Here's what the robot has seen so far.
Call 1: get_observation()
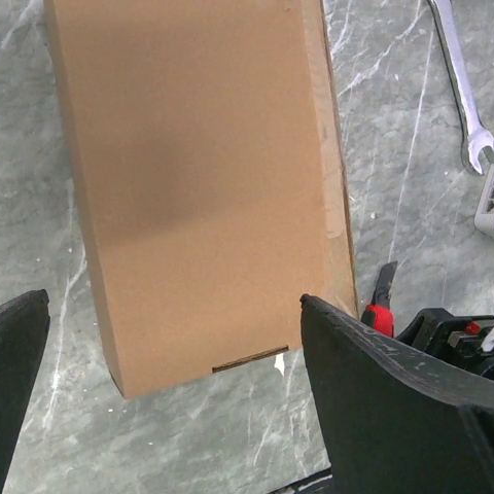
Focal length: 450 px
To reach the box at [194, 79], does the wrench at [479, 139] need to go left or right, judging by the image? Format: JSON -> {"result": "left"}
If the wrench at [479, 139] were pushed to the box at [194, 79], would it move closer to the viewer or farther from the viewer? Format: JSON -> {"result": "closer"}
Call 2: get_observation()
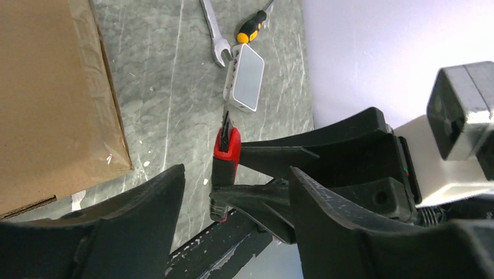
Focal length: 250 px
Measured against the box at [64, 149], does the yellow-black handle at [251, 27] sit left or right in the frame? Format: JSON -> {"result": "right"}
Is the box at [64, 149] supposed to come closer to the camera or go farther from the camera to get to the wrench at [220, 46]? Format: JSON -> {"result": "farther"}
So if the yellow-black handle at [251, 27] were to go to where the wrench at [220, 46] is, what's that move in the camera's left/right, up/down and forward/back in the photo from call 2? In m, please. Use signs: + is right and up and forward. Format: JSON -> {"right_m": -0.050, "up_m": -0.044, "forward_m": -0.031}
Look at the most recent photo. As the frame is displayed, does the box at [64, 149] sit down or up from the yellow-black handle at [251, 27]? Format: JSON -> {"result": "down"}
